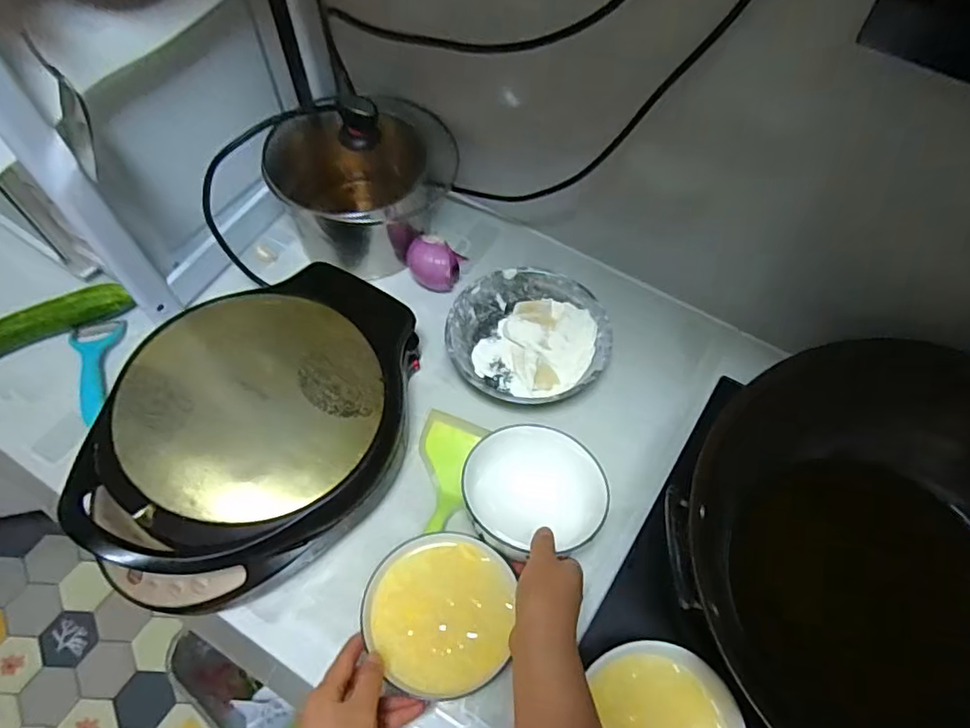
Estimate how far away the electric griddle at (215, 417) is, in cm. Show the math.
Endpoints: (394, 297), (108, 582)
True span ≈ 40.5 cm
Span in pixels = √((394 - 108)² + (582 - 297)²) = 404 px
Focal length ≈ 580 px
Distance from the camera = focal length · true span / span in pixels = 580 · 40.5 / 404 = 58.1 cm
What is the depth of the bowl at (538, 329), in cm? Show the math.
Endpoints: (444, 336), (611, 336)
True span ≈ 19.5 cm
Span in pixels = 611 - 444 = 167 px
Distance from the camera = focal length · true span / span in pixels = 580 · 19.5 / 167 = 67.7 cm
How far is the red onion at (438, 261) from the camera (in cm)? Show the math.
Endpoints: (405, 259), (464, 259)
True span ≈ 7.4 cm
Span in pixels = 464 - 405 = 59 px
Distance from the camera = focal length · true span / span in pixels = 580 · 7.4 / 59 = 72.7 cm
